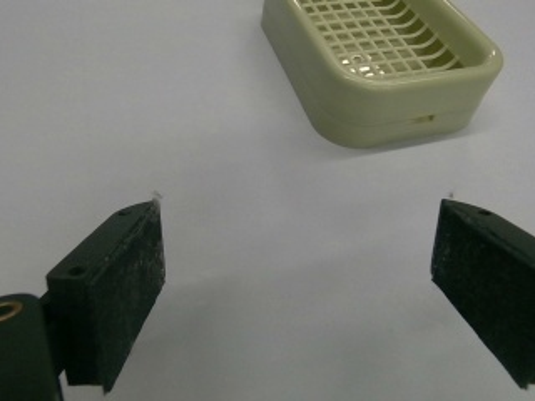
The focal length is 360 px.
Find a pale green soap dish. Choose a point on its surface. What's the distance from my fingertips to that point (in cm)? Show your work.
Where the fingertips would meet: at (291, 224), depth: about 11.4 cm
Pale green soap dish: at (392, 64), depth: about 18.4 cm
Ahead = object depth - fingertip depth = 18.4 - 11.4 = 7.0 cm
Right of the fingertips: about 5.7 cm
Down from the fingertips: about -7.7 cm
Total distance = sqrt(ahead^2 + right^2 + down^2) = sqrt(7.0^2 + 5.7^2 + (-7.7)^2) = 11.9 cm
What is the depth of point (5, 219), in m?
0.139
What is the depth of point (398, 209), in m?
0.152
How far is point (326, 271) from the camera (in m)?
0.134
